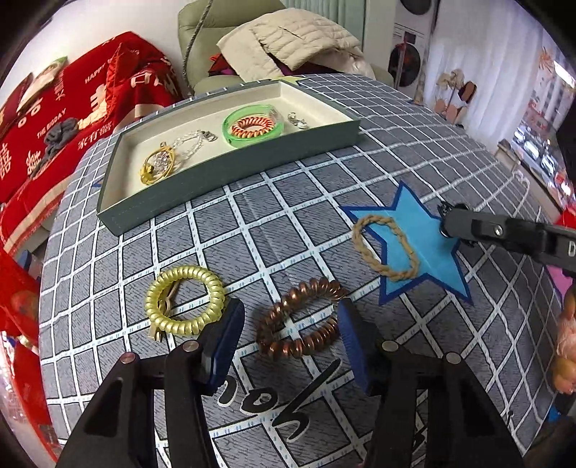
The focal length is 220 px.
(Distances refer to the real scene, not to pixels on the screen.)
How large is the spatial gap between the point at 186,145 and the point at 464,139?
484 mm

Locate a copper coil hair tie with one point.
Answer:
[298, 320]

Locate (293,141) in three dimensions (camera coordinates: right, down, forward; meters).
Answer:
(0.003, -0.102, 0.198)

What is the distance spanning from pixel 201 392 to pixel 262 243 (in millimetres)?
117

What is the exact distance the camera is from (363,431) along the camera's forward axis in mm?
91

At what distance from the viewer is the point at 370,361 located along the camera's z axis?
0.071 m

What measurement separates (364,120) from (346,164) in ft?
0.452

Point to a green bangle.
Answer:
(251, 126)

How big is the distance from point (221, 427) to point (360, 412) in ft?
0.271

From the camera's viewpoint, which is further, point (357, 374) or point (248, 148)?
point (248, 148)

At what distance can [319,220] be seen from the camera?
6.93 inches

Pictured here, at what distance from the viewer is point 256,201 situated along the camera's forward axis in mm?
188

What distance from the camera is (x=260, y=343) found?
0.120 meters

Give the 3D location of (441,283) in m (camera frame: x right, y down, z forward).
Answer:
(0.117, 0.029, 0.143)

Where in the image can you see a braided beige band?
(385,248)

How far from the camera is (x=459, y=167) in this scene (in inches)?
9.11

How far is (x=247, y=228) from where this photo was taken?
17.2 cm

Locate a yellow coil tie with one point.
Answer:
(185, 298)

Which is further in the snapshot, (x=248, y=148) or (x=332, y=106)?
(x=332, y=106)

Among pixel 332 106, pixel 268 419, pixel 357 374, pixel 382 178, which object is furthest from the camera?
pixel 332 106

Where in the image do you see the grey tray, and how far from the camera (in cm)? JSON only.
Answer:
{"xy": [230, 169], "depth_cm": 19.0}

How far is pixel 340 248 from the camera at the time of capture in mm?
162
